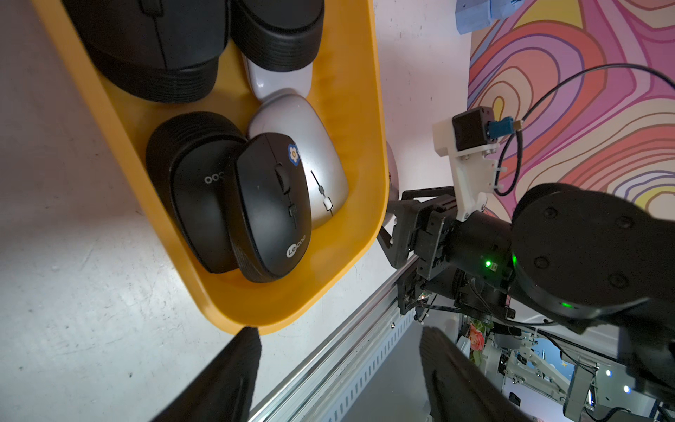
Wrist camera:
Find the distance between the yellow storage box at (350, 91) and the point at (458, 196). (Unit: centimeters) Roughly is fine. 14cm.
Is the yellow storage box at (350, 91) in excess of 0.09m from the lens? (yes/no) Yes.
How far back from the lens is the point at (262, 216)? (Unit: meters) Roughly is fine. 0.13m.
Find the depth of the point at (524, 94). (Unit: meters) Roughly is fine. 0.52m.
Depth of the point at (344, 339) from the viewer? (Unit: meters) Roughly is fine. 0.31m.
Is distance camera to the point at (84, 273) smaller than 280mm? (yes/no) Yes.
